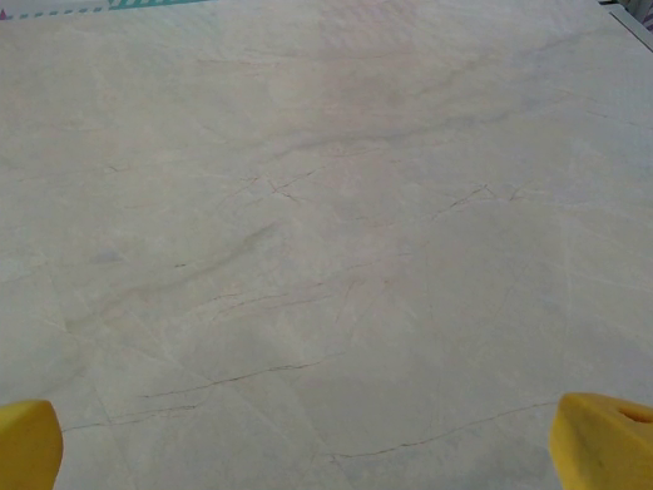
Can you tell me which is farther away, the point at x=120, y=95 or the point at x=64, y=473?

the point at x=120, y=95

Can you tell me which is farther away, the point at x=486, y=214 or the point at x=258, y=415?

the point at x=486, y=214

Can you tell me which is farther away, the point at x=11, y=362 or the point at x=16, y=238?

the point at x=16, y=238

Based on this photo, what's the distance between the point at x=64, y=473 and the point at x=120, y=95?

22.1 cm

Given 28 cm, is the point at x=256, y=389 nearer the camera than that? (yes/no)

yes

